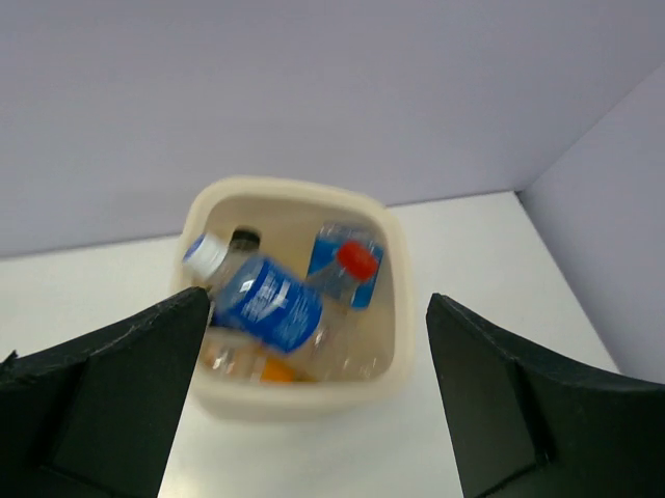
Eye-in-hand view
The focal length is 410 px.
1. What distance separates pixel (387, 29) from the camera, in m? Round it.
0.41 m
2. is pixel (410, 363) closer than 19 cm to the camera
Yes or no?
no
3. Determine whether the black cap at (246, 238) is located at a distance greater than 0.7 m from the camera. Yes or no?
no
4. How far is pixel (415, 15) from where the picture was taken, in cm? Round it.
41 cm
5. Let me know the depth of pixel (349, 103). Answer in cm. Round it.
49 cm
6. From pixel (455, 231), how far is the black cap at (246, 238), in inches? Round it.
19 in
